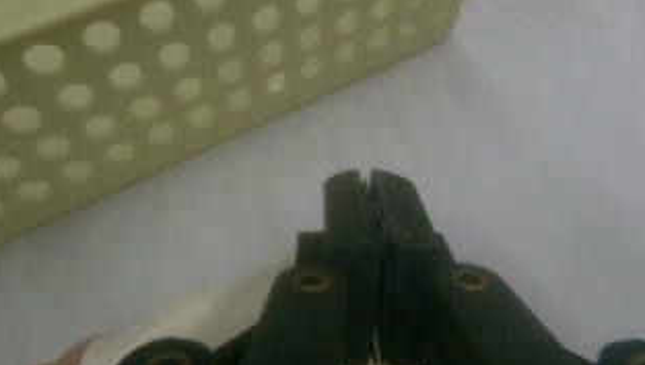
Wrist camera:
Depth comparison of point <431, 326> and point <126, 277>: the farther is point <126, 277>.
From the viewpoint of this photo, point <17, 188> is 14 cm away.
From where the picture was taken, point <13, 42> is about 10 cm away.
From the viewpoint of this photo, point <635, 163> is 17 cm away.
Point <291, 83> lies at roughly 17 cm from the camera.
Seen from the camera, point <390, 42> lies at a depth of 18 cm.
